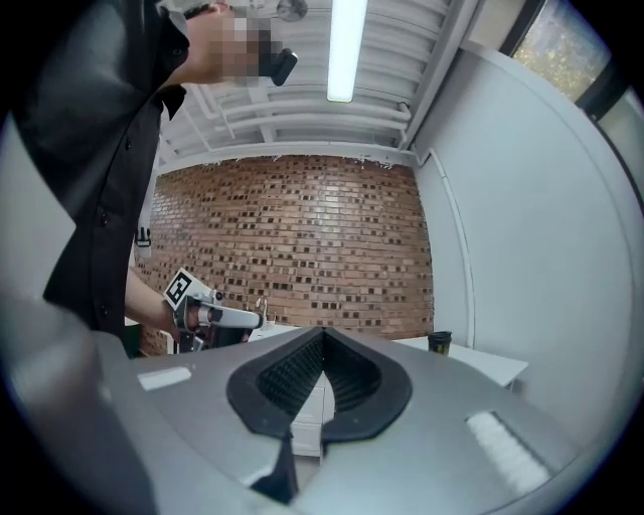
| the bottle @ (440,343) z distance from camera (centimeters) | 40.7 |
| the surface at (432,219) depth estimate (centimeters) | 116.0 |
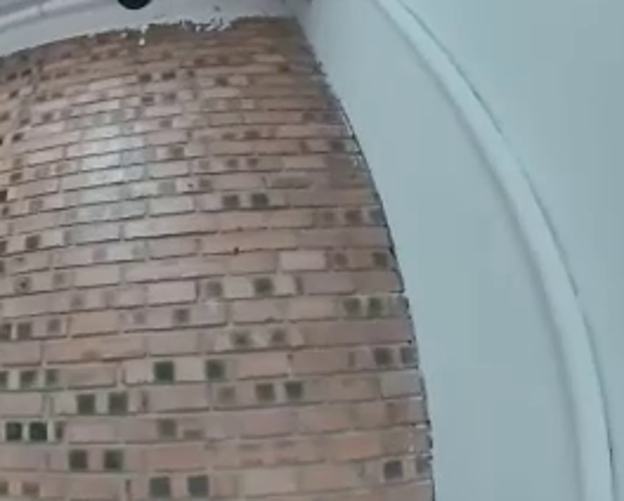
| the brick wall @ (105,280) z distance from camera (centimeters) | 70.8 |
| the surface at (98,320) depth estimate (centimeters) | 65.9 |
